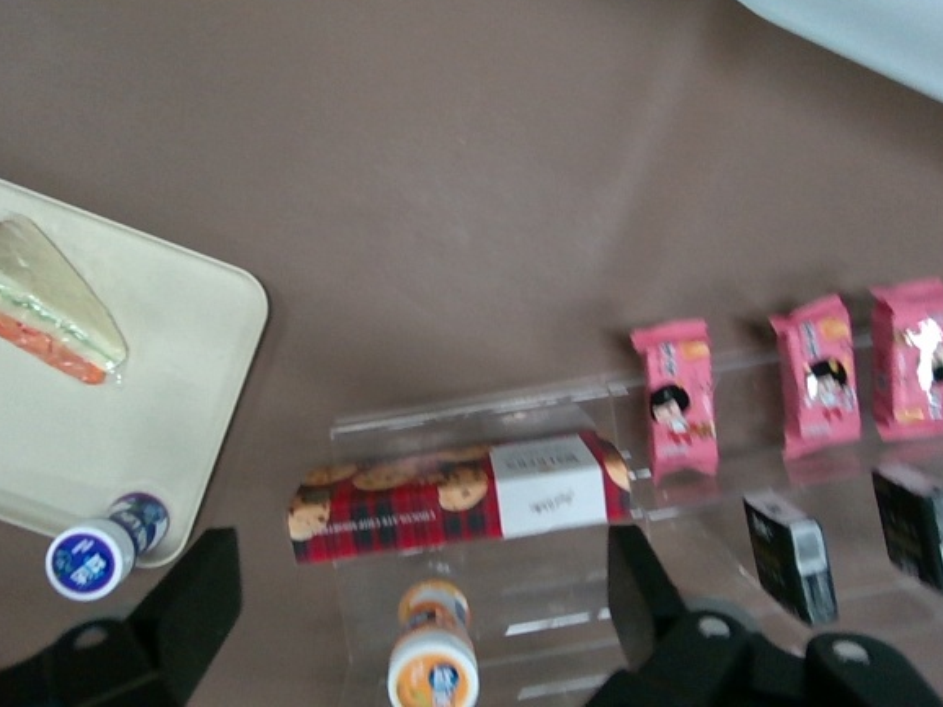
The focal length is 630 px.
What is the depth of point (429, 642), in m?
0.380
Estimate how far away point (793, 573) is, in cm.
41.4
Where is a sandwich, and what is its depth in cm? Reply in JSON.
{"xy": [30, 320], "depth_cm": 47.3}
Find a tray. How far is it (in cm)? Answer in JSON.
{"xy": [186, 399], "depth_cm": 53.0}
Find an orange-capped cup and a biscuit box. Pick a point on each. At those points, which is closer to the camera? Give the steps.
Orange-capped cup: at (431, 666), depth: about 37.7 cm
Biscuit box: at (454, 493), depth: about 43.1 cm
Depths: 37.7 < 43.1
Closer to the camera: orange-capped cup
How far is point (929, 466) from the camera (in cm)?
56.1
